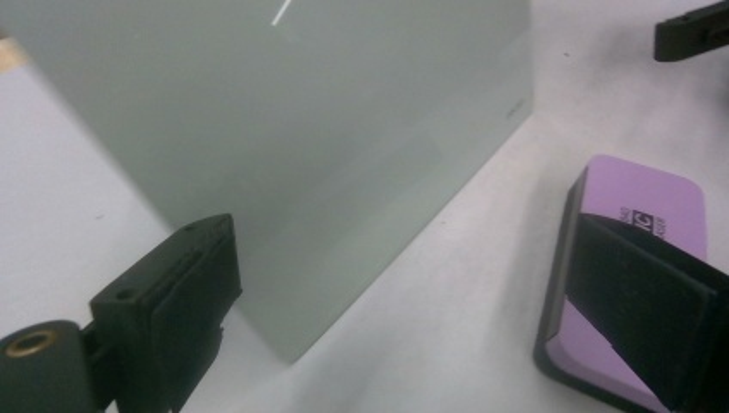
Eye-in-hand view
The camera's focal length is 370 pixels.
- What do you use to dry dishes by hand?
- A tea towel.
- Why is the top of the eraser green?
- It's purple, not green.
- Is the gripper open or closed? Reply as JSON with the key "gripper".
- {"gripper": "open"}
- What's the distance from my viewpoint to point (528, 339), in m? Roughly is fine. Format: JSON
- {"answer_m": 0.16}
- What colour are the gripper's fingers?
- The gripper's fingers are black.
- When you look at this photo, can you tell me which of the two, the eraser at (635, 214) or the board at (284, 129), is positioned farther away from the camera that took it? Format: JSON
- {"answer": "eraser"}
